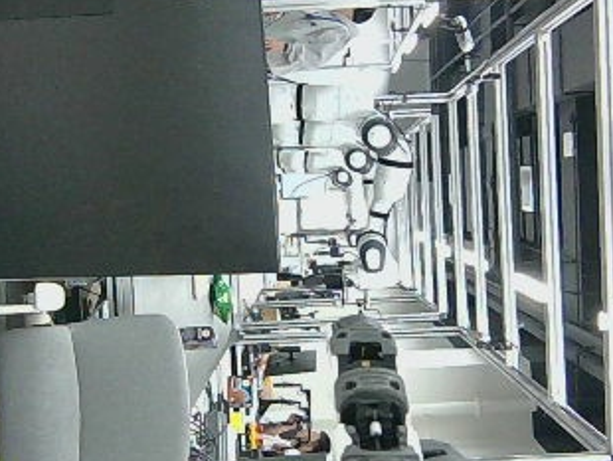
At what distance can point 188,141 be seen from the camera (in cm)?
66.5

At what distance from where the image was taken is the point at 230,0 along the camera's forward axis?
0.630m

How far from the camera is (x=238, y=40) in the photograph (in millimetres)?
642

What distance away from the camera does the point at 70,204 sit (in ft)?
2.264

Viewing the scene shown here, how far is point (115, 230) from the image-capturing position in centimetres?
69.7

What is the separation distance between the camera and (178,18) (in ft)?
2.069

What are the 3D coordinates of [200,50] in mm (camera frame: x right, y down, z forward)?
(-74, -125, 641)

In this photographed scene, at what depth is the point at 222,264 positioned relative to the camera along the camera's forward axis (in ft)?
2.323

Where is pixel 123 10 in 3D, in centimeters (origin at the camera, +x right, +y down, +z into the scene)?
(-12.5, -15.0, 62.9)

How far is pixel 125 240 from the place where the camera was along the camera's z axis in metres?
0.699

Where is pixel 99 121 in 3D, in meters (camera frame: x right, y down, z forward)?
(-0.149, -0.079, 0.661)

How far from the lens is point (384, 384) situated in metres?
0.222
